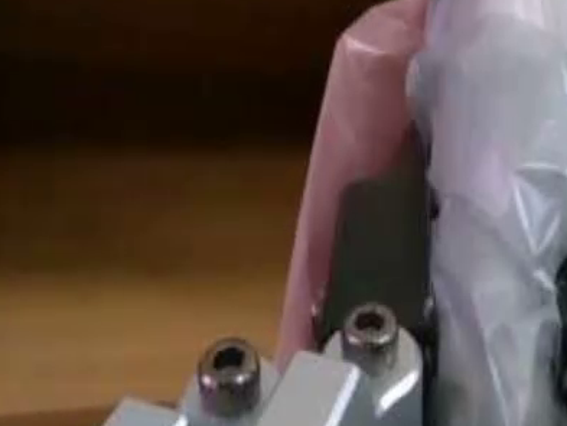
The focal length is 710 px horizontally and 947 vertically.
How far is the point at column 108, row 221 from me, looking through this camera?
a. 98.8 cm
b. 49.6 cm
b. 49.6 cm

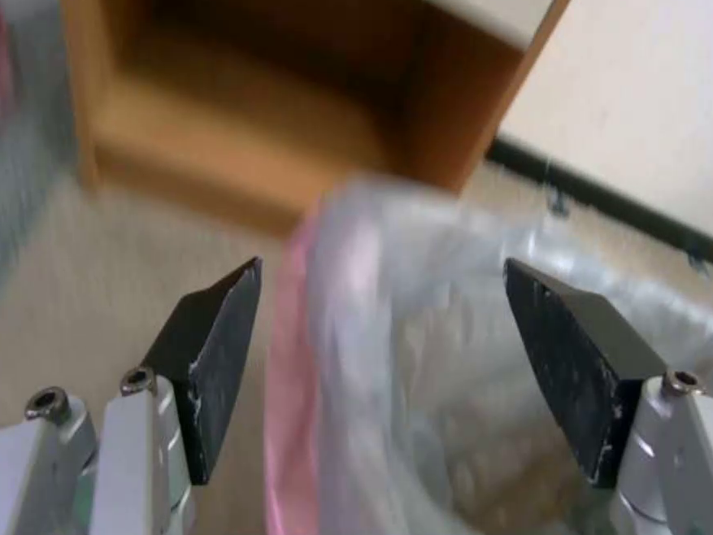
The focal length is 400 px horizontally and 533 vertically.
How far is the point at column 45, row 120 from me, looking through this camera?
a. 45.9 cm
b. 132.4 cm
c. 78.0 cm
a. 45.9 cm

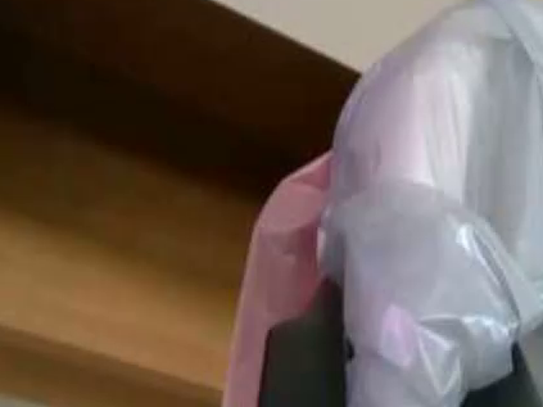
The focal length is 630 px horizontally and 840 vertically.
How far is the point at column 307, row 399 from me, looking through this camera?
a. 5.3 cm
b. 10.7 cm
b. 10.7 cm

